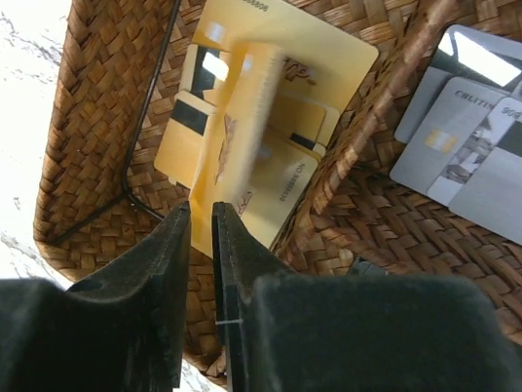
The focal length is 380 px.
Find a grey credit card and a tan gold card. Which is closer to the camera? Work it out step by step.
Grey credit card: pixel (483, 58), depth ≈ 15.4 cm
Tan gold card: pixel (239, 11), depth ≈ 18.6 cm
Compare the depths: 15.4 < 18.6
Closer: grey credit card
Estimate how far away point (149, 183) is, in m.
0.245
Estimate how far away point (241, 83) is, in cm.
18.7
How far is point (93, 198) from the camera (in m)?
0.219
